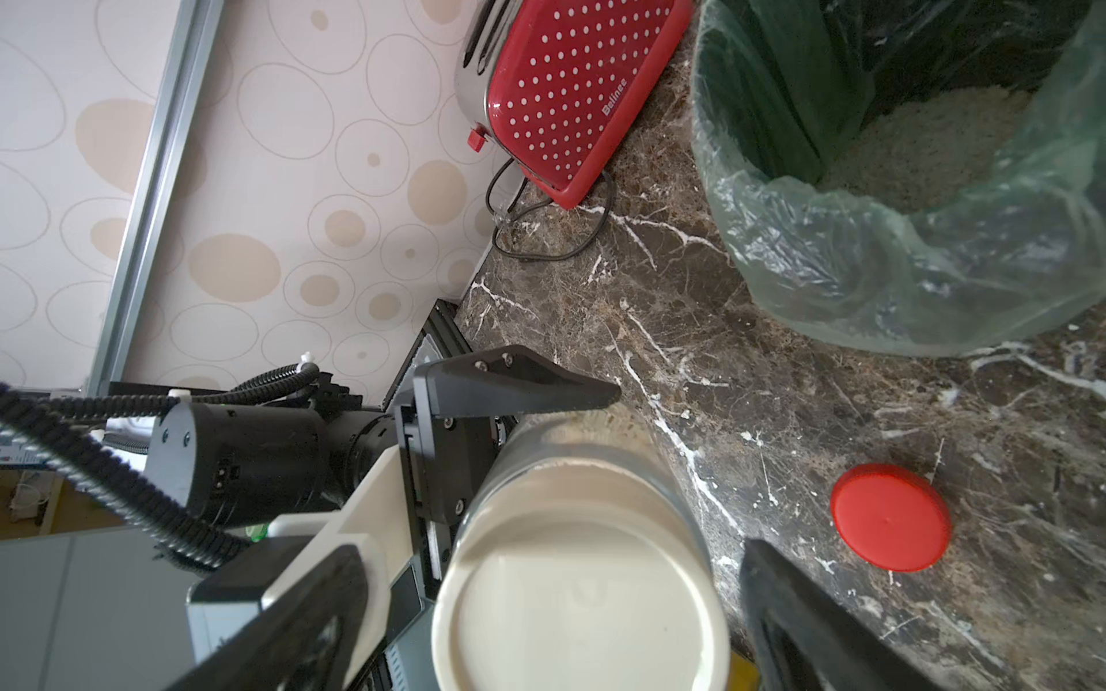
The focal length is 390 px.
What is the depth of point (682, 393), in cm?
43.0
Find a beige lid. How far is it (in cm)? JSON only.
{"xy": [578, 598], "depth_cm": 10.2}
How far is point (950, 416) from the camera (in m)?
0.293
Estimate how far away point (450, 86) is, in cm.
58.1
